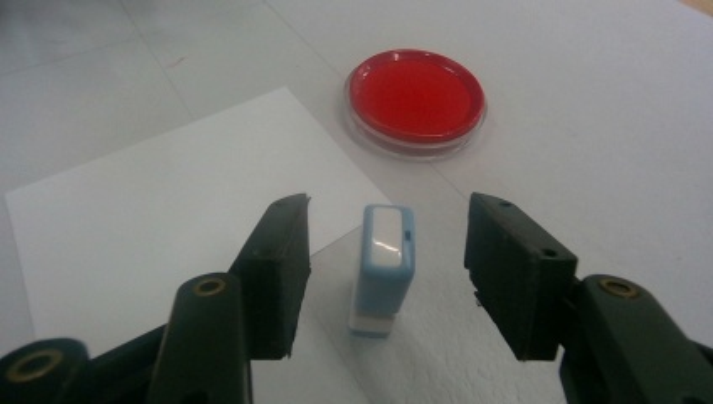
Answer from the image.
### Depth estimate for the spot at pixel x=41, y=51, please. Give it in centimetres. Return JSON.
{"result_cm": 23}

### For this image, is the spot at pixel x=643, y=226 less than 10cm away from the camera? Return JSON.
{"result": false}

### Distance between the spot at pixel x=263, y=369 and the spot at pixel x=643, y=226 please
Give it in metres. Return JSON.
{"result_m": 0.18}

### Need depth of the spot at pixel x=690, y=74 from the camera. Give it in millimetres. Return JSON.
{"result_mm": 246}

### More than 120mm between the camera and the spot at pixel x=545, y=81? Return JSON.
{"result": true}

